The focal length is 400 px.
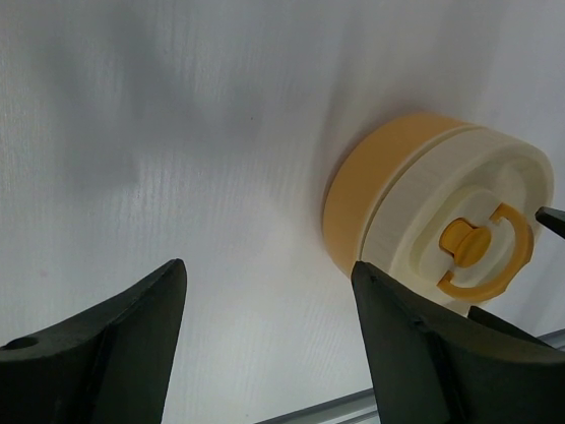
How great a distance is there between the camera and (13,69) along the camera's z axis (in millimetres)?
137

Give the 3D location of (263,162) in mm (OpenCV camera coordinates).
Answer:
(-10, -25, 203)

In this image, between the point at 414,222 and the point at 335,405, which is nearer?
the point at 414,222

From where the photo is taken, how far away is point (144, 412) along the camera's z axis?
3.91 inches

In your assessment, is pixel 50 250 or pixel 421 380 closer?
pixel 421 380

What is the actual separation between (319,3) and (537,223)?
175 millimetres

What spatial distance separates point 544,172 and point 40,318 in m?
0.264

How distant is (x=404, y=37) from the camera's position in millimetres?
210

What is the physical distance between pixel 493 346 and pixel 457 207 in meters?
0.129

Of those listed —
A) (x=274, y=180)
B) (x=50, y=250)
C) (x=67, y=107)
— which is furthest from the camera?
(x=274, y=180)

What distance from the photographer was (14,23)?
13.2cm

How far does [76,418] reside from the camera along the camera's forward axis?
6.6 cm

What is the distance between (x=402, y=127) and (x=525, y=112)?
5.52 inches

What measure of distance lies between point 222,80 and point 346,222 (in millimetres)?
97

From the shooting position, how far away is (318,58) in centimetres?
19.2

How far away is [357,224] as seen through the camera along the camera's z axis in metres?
0.209

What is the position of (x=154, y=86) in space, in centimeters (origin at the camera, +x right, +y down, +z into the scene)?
(-5.2, -5.1, 16.2)

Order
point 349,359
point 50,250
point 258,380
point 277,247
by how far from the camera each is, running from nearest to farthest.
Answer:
point 50,250 < point 277,247 < point 258,380 < point 349,359

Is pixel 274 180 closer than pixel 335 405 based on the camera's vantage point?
Yes

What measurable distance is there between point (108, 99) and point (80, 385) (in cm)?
12.1

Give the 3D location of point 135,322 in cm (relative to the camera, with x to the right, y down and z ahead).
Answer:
(-3.5, 2.6, 9.3)

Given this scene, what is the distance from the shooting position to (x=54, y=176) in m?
0.159

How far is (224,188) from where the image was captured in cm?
19.9
